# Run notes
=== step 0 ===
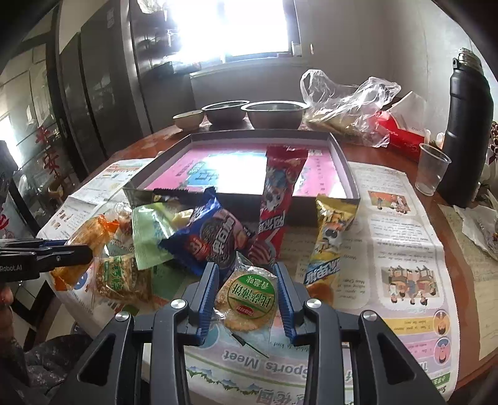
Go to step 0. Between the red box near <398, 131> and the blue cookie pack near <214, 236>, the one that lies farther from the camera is the red box.
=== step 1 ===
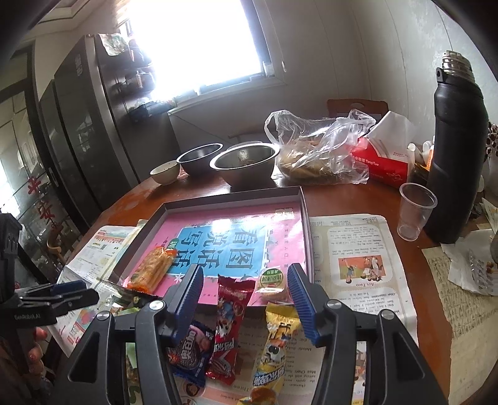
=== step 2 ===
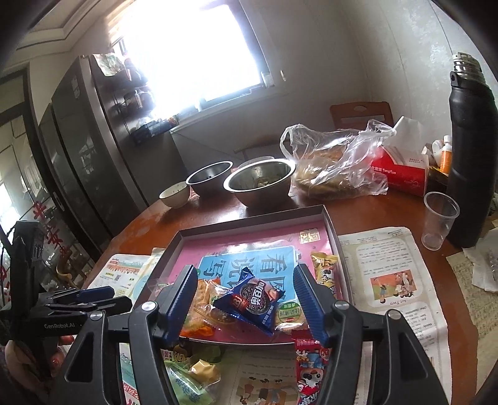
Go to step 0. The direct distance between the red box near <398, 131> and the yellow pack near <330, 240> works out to 41.6 centimetres.
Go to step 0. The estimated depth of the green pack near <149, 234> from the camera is 15.8 centimetres.
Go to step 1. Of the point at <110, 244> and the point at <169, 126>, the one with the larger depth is the point at <169, 126>.
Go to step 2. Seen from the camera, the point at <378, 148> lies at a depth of 33.5 centimetres.
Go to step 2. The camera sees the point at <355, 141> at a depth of 23.4 centimetres.
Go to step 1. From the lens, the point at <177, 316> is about 7.0 centimetres away.
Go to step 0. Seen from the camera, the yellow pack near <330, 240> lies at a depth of 13.3 centimetres.
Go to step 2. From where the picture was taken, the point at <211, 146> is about 136.5 centimetres away.
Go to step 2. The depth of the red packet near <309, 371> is 12.0 centimetres.
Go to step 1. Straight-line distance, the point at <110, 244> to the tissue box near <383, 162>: 68.0 centimetres.
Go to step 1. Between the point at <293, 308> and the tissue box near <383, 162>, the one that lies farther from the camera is the tissue box near <383, 162>.
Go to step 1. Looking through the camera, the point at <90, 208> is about 116.7 centimetres away.
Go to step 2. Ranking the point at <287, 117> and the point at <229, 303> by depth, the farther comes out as the point at <287, 117>.
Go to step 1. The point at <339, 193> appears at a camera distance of 36.0 centimetres.
